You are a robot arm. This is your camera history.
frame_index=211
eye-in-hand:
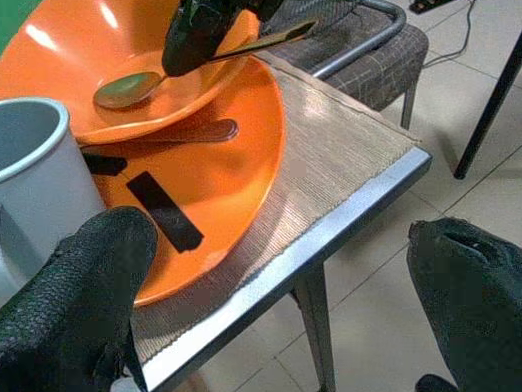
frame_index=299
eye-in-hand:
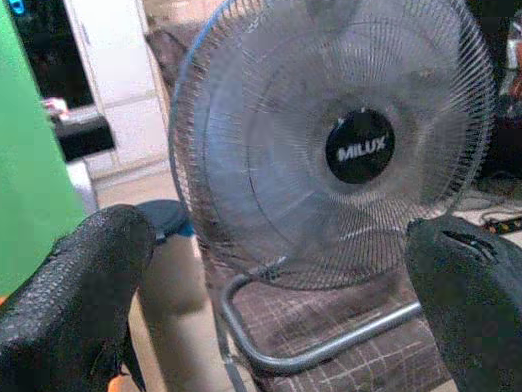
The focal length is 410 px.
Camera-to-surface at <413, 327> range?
61.2 cm.

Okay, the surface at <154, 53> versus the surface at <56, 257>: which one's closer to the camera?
The surface at <56, 257>.

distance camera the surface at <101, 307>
7.2 cm.

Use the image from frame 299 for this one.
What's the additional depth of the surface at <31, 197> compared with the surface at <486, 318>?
22.5 cm.

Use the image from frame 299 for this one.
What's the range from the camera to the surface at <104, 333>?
7.2 cm.

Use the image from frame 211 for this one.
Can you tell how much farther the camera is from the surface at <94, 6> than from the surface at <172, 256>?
8.7 cm.

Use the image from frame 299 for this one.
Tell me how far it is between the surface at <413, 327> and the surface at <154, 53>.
63.6 cm.

